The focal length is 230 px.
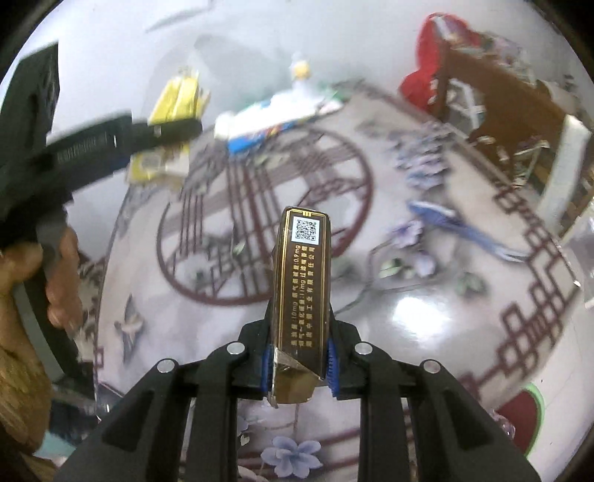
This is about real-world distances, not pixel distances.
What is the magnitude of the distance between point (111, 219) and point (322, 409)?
3.467 ft

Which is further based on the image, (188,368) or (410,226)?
(410,226)

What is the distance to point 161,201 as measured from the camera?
48.2cm

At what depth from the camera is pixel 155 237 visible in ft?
1.353

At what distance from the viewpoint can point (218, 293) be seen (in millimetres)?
305

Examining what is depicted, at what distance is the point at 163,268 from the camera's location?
36.0cm

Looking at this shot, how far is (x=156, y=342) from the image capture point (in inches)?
11.21

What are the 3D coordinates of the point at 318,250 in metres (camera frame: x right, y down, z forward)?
(0.010, 0.000, 0.101)

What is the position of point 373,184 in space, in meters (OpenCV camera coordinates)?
(0.122, -0.105, 0.341)

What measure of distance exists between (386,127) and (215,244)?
42.3 centimetres

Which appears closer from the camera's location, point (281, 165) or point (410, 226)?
point (410, 226)

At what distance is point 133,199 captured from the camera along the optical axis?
0.549 metres

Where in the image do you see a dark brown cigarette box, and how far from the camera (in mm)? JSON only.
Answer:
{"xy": [303, 281], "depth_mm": 94}

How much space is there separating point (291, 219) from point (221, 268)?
0.825 ft

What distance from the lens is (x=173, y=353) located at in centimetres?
26.9

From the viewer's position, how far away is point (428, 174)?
12.85 inches

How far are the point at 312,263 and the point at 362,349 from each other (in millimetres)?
42

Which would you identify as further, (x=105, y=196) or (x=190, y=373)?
(x=105, y=196)
